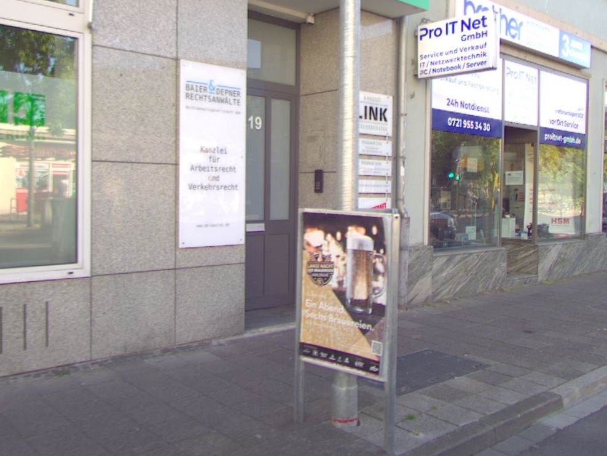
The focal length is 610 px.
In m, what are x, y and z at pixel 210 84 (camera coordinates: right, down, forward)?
(-0.83, -1.23, 5.35)

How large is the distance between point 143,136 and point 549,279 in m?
7.05

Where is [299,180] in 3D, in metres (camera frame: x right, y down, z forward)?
(-0.06, -0.54, 7.07)

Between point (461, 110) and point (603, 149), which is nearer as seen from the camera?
point (461, 110)

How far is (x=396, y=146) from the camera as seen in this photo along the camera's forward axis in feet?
23.6

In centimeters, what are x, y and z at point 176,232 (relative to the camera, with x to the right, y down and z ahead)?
(-110, 4, 520)

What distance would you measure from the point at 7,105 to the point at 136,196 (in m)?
1.17

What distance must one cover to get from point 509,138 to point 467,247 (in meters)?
2.65

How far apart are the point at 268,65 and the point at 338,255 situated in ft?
12.3

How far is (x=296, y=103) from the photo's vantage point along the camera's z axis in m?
7.10

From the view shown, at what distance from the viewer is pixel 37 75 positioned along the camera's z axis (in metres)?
4.32

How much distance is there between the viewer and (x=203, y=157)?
5343 mm

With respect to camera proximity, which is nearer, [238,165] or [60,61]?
[60,61]

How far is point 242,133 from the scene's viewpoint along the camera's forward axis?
650 centimetres

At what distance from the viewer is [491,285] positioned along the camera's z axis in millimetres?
8614

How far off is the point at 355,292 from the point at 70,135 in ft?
11.4

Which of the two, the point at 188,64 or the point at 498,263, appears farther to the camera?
the point at 498,263

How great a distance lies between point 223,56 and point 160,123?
0.90 metres

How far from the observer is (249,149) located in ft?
21.5

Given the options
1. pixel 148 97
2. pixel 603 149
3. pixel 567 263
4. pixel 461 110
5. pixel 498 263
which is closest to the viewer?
pixel 148 97

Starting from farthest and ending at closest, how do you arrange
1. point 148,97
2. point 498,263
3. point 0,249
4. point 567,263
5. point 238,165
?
1. point 567,263
2. point 498,263
3. point 238,165
4. point 148,97
5. point 0,249

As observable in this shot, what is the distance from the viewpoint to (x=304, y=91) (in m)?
7.04

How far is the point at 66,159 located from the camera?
4522 millimetres
